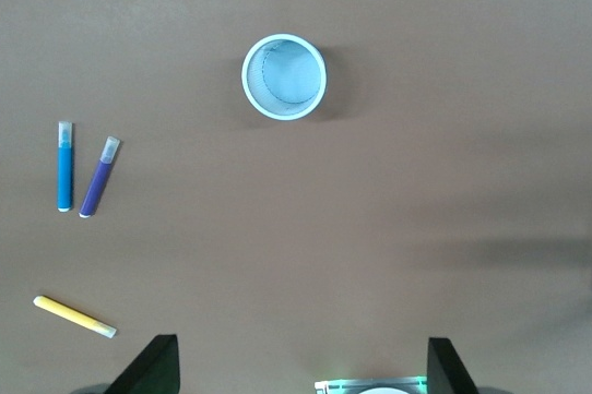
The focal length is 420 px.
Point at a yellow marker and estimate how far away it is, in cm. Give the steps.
Location: (74, 315)
Opposite edges: (34, 298), (115, 334)
Apparent size = sqrt((115 - 34)**2 + (334 - 298)**2) = 89 px
Actual size ~ 13.6 cm
Depth = focal length * actual size / apparent size = 420 * 13.6 / 89 = 64.2 cm
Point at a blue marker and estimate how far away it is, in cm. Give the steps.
Location: (64, 167)
Opposite edges: (65, 121), (65, 211)
Apparent size = 211 - 121 = 90 px
Actual size ~ 13.1 cm
Depth = focal length * actual size / apparent size = 420 * 13.1 / 90 = 61.1 cm
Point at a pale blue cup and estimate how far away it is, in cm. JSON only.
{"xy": [284, 76], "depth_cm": 54.4}
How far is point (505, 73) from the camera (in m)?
0.537
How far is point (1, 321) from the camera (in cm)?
69.4
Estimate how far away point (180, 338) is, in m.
0.692
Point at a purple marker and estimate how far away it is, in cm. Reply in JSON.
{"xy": [101, 177], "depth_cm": 59.2}
